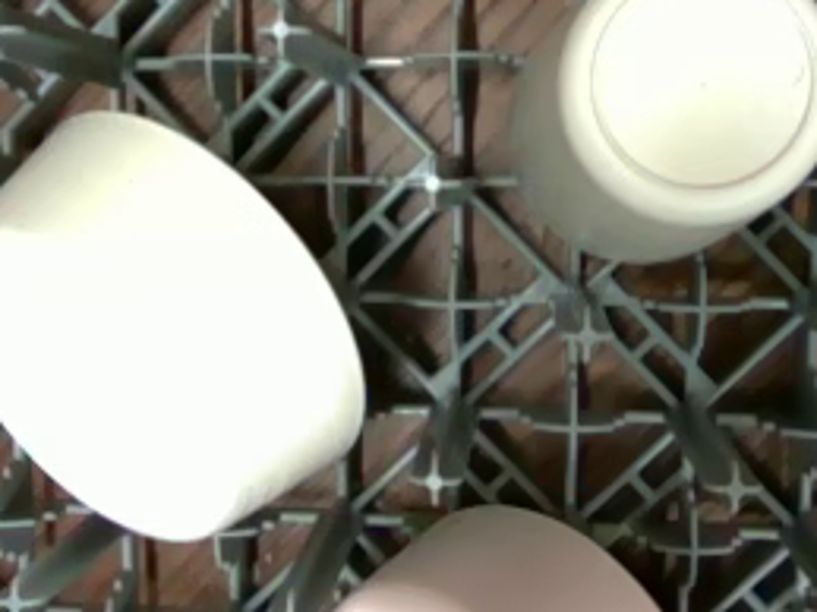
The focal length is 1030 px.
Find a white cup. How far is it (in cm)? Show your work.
Location: (152, 332)
Edge pixels: (4, 185), (299, 480)
Span in pixels = √((299 - 4)² + (480 - 185)²) = 417 px
Physical span ≈ 10.1 cm
Depth = focal length · physical span / span in pixels = 1030 · 10.1 / 417 = 24.9 cm
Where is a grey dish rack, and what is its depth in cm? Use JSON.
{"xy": [629, 402], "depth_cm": 33.8}
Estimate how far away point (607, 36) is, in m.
0.21
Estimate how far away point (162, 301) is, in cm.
23.2
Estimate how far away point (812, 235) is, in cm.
32.4
